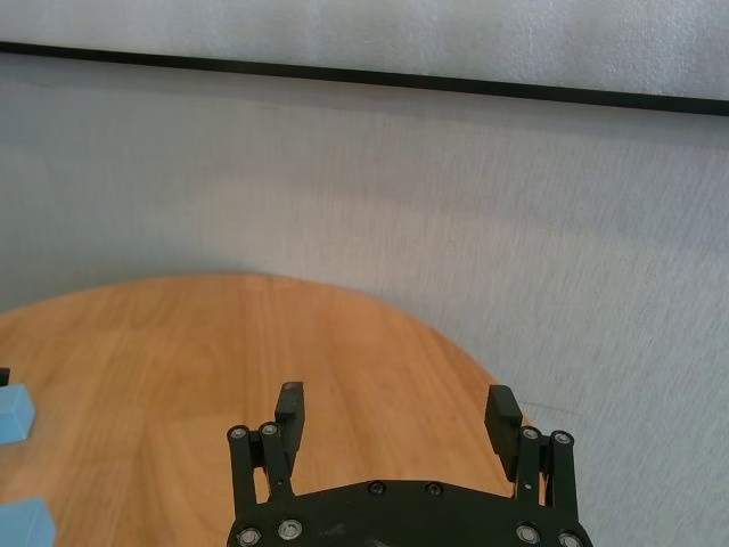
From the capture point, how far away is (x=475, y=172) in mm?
452

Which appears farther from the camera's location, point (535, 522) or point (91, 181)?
point (91, 181)

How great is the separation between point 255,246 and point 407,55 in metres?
0.290

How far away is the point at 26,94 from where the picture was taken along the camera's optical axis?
21.82 inches

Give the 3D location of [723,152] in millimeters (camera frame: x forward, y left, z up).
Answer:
(385, -311, 107)

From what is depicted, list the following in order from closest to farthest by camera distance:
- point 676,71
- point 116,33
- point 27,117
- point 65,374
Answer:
point 676,71 → point 65,374 → point 116,33 → point 27,117

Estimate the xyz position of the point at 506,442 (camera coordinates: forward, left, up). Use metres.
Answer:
(0.145, -0.046, -0.054)

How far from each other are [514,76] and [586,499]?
545mm

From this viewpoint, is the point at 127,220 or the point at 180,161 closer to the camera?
the point at 180,161

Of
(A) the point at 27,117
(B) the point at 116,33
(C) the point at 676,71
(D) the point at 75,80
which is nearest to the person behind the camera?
(C) the point at 676,71

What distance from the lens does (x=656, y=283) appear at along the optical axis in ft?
1.477

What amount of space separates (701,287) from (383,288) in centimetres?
32.7

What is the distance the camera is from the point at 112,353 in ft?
1.396

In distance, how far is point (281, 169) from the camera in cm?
50.9

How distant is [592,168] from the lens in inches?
16.53

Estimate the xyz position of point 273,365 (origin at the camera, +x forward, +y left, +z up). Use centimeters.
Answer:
(42.4, 8.5, -8.4)

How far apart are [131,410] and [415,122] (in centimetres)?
36.6

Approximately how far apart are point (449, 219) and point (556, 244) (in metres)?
0.112

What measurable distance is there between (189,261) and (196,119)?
19.2 cm

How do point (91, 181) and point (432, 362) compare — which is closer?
point (432, 362)

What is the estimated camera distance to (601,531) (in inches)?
24.22

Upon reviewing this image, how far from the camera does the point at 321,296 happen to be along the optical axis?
1.757 ft

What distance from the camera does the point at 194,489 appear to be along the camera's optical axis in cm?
30.6
